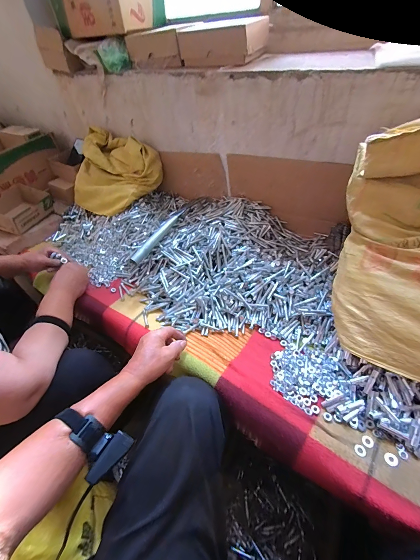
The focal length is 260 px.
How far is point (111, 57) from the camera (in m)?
0.696
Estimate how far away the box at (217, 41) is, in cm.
63.2
